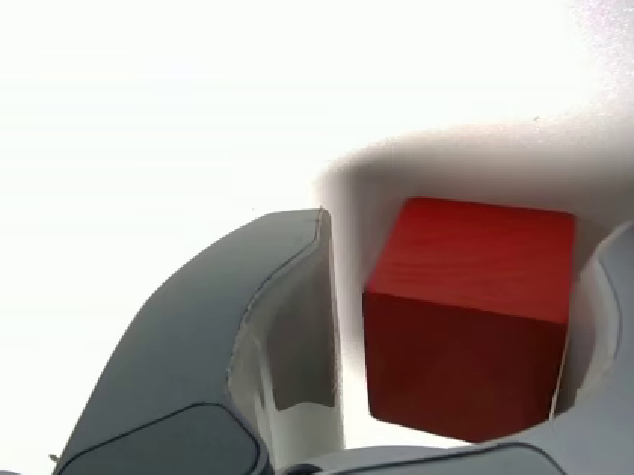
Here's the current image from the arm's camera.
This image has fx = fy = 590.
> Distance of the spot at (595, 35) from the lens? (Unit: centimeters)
11.4
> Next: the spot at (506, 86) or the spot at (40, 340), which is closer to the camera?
spot at (506, 86)
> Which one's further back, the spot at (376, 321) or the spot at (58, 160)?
spot at (58, 160)
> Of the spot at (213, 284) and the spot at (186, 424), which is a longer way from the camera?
spot at (213, 284)
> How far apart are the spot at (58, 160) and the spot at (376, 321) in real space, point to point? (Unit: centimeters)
12.5
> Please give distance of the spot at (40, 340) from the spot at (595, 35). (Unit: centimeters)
24.4
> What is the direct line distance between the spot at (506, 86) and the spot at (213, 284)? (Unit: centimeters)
7.5
